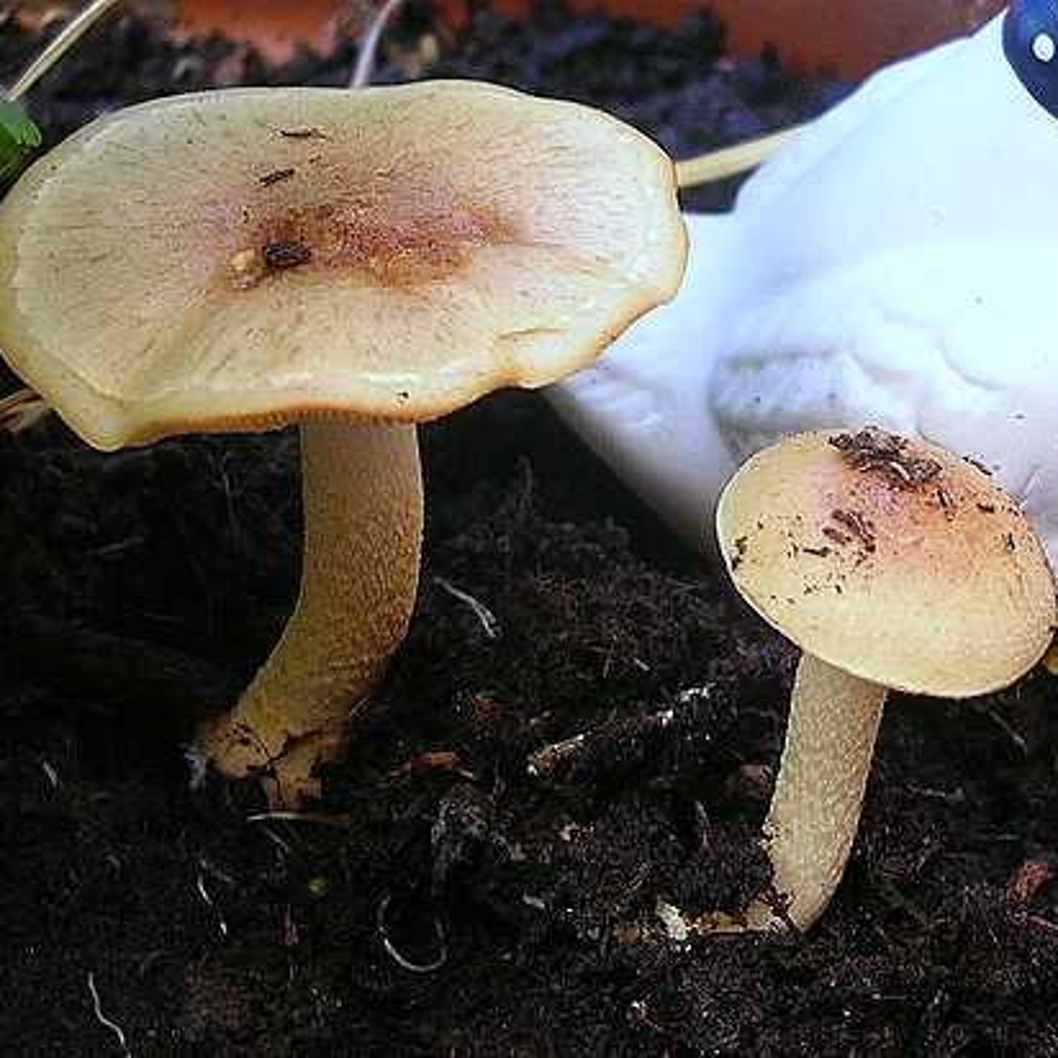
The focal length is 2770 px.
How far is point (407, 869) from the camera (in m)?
0.20
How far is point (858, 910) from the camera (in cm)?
20.1
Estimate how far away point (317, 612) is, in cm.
20.2
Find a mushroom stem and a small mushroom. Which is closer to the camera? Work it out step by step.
Mushroom stem: pixel (332, 607), depth ≈ 20.2 cm
Small mushroom: pixel (327, 319), depth ≈ 17.0 cm
Depths: 17.0 < 20.2
Closer to the camera: small mushroom
